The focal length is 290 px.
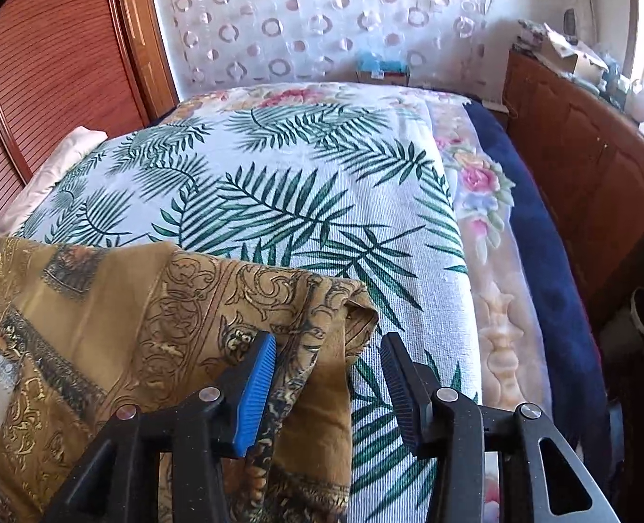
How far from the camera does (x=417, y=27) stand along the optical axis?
50.14 inches

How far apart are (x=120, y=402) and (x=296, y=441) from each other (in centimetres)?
9.4

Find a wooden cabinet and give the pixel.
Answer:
(603, 190)

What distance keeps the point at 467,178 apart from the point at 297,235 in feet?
2.02

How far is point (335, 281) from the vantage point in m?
0.14

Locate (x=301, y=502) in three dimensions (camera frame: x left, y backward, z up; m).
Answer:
(0.009, -0.084, -0.093)

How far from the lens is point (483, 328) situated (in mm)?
392

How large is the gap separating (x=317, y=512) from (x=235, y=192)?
0.21 metres

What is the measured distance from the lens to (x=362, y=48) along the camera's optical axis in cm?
147.0

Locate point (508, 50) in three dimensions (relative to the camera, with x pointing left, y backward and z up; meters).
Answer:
(-1.182, -1.199, 1.359)

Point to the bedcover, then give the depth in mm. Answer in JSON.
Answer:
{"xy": [293, 179], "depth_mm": 219}

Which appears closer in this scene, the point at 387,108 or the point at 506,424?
the point at 506,424

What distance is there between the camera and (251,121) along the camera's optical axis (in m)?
0.30

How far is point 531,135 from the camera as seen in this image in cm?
117.9

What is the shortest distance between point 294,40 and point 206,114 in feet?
3.21

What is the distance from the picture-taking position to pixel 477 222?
0.54 meters

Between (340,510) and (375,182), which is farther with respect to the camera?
(375,182)

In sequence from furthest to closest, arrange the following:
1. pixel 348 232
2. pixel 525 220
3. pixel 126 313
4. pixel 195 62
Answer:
pixel 195 62, pixel 525 220, pixel 348 232, pixel 126 313

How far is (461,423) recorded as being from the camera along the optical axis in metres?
0.06
